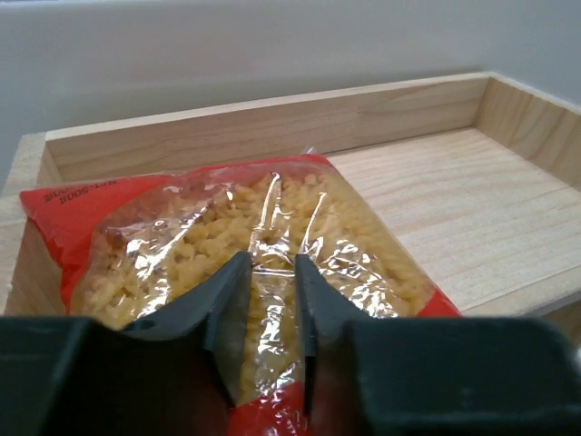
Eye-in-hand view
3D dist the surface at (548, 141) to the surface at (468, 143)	6 centimeters
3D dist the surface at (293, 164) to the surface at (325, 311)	12 centimeters
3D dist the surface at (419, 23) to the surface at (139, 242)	30 centimeters
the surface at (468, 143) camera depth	33 centimeters
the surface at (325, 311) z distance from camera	9 centimeters
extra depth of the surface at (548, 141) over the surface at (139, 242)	14 centimeters
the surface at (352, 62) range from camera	31 centimeters
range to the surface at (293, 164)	19 centimeters
